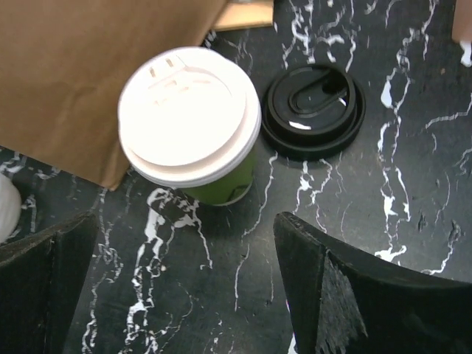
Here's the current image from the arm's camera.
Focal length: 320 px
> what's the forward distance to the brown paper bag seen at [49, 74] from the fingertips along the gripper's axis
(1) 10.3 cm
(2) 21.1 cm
1
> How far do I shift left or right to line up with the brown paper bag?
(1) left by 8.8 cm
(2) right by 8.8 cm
1
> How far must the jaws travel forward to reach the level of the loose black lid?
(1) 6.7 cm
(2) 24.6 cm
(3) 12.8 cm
3
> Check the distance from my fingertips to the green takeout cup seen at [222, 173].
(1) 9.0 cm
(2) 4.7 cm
2
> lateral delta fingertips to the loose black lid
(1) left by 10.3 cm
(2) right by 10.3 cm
2
